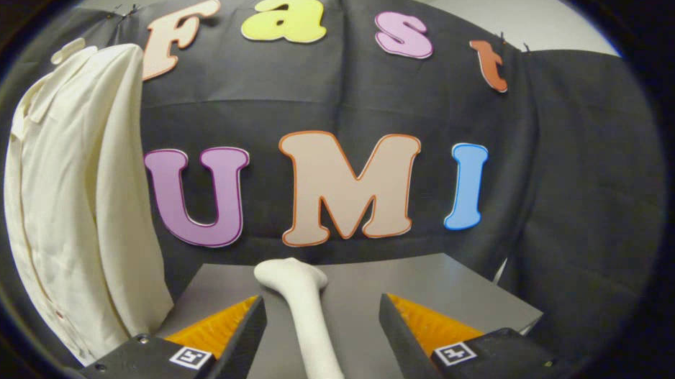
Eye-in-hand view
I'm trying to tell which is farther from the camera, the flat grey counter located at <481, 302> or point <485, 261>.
point <485, 261>
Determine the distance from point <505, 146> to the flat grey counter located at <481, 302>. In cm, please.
around 61.9 centimeters
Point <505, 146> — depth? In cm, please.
around 63.7 centimeters
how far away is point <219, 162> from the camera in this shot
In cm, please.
around 50.2 centimeters
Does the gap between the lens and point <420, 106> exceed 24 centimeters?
yes
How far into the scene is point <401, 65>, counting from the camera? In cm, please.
around 53.6 centimeters
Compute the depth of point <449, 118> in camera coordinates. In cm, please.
around 58.5 centimeters
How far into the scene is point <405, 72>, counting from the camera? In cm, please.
around 54.1 centimeters
